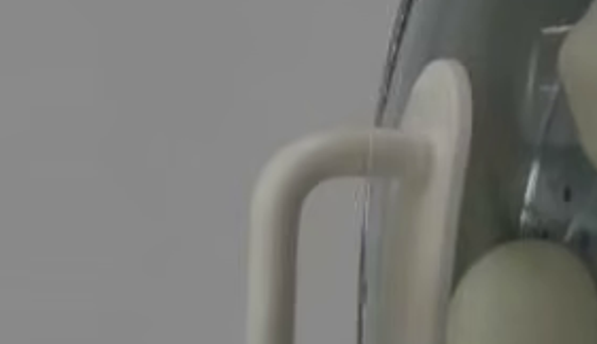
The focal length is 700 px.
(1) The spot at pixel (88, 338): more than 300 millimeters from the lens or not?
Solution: yes
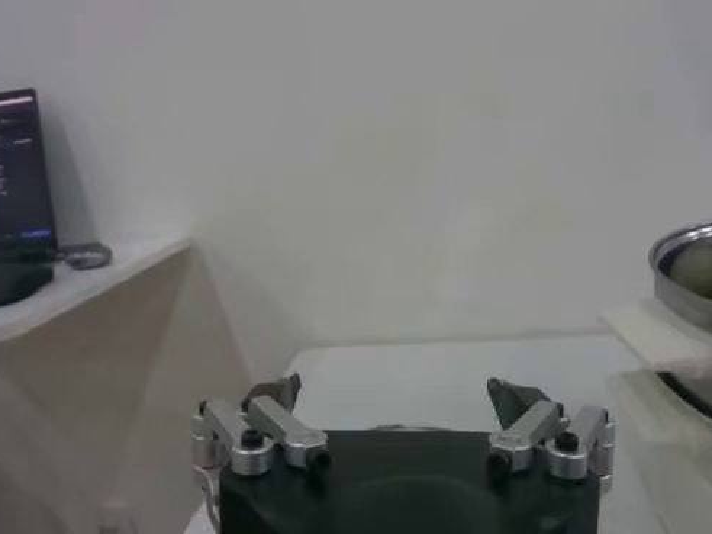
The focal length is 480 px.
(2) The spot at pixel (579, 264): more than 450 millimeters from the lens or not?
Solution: yes
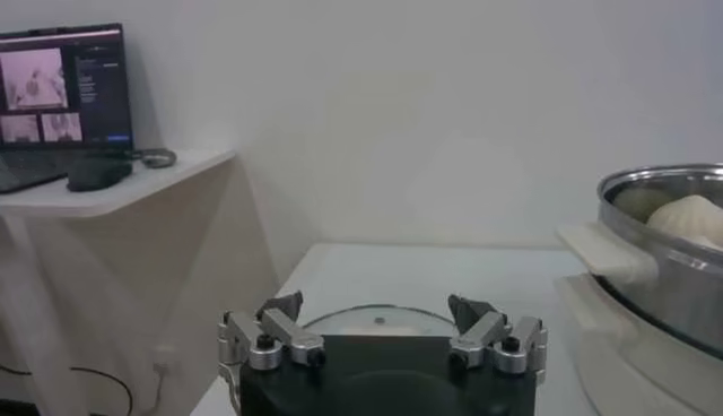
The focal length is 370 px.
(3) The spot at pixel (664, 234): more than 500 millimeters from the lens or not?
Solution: no
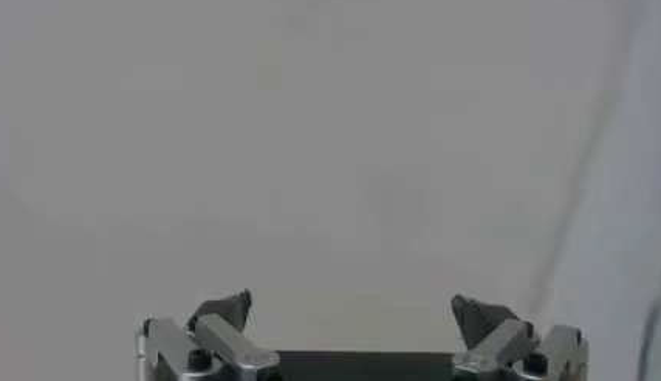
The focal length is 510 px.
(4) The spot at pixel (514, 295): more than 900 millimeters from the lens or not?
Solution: no
